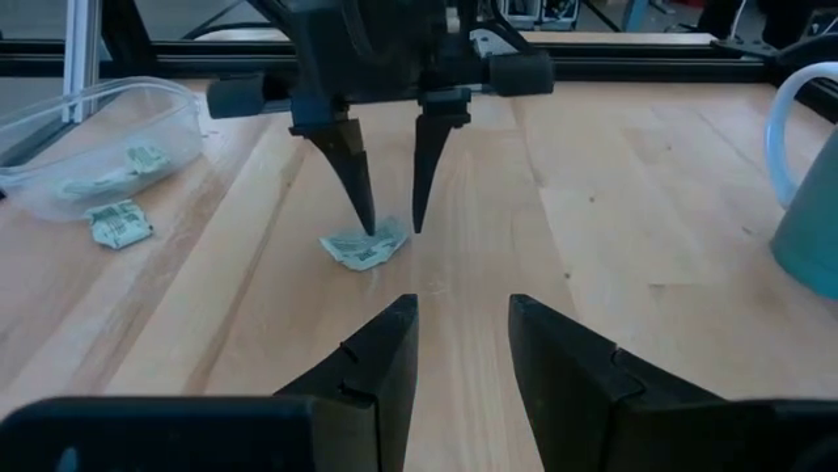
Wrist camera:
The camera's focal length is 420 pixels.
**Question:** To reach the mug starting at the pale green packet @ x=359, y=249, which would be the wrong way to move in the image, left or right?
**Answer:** left

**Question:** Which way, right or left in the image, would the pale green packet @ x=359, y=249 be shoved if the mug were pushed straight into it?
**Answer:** left

